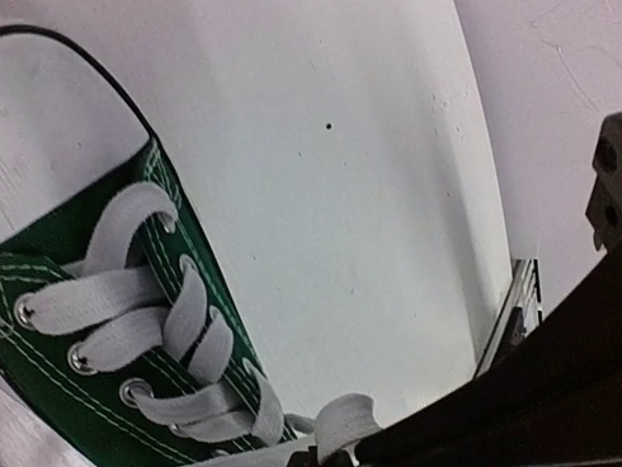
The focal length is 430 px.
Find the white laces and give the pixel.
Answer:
[348, 421]

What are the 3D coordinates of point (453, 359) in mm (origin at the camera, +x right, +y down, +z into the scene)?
(140, 124, 397)

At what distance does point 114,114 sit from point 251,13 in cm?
12.6

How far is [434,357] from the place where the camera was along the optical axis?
0.36 m

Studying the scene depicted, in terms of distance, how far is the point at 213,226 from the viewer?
18.5cm

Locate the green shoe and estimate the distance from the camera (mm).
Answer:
(202, 281), 120 mm

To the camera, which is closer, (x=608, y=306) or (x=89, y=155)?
(x=608, y=306)

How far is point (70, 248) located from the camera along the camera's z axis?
9.5 cm

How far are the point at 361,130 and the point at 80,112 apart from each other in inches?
8.08

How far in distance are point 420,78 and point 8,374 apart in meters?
0.37

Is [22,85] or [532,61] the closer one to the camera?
[22,85]

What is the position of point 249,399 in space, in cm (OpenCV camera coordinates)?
(-1.7, 4.4, 10.9)

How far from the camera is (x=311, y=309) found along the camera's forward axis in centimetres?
23.4

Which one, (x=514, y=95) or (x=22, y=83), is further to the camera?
(x=514, y=95)

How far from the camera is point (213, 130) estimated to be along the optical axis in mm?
187

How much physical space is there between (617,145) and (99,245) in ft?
0.41

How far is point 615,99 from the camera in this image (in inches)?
16.76

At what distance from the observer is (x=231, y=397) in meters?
0.11

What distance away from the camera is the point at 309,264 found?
0.23 m
